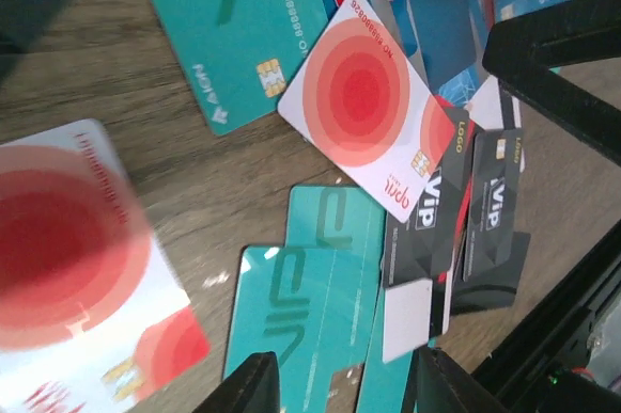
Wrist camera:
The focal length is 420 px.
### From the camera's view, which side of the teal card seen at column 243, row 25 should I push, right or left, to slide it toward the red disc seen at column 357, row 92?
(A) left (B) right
A

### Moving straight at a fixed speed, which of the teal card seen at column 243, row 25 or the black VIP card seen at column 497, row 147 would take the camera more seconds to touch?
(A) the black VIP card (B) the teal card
A

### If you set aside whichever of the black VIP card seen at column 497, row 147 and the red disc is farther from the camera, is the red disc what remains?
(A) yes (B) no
A

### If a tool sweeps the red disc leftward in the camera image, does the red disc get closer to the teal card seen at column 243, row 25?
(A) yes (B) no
A

